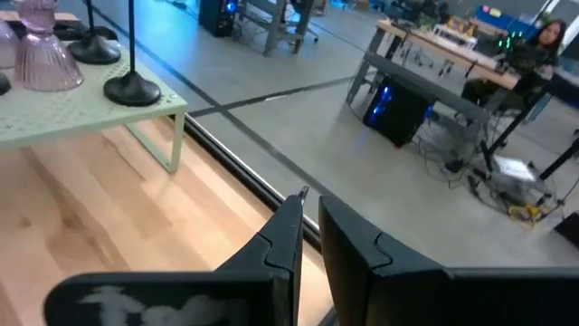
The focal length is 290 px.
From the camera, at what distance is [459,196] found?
2.36 metres

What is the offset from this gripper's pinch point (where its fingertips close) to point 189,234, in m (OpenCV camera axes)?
(-0.148, 0.083, 0.304)

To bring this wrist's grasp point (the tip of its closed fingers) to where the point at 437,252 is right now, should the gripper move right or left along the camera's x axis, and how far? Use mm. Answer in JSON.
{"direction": "right", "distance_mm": 904}

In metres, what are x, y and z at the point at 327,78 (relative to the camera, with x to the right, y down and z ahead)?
(0.460, -0.970, 3.418)

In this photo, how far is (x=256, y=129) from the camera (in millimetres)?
2213

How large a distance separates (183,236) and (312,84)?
2.94m

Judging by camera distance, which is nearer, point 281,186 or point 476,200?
point 281,186

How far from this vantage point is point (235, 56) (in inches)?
123.56

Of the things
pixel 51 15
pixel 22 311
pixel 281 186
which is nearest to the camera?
pixel 22 311

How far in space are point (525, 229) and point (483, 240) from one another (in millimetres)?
567

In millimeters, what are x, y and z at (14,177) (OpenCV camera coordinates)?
(-373, 22, 396)

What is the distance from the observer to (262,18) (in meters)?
3.42

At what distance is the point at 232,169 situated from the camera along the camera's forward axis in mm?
534

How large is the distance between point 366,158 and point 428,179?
1.804 ft

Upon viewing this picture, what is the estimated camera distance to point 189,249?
39.4 cm

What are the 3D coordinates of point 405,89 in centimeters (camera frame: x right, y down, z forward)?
(100.0, -61.3, 247.5)

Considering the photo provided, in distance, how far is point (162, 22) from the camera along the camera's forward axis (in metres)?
3.32

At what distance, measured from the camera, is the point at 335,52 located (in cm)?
420.6

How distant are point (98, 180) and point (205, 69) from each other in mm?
2496

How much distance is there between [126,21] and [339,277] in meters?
3.75

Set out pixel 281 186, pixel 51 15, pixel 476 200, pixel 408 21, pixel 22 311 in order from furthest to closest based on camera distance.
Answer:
1. pixel 408 21
2. pixel 476 200
3. pixel 281 186
4. pixel 51 15
5. pixel 22 311

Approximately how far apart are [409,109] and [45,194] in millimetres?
2582

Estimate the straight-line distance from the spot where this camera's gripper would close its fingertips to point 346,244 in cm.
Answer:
3.6

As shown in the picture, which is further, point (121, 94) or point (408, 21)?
point (408, 21)

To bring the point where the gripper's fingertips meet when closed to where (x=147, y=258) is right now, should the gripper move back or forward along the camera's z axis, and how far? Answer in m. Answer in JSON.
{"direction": "forward", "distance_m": 0.258}

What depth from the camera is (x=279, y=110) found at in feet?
8.31

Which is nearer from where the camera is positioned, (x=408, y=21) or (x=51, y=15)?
(x=51, y=15)
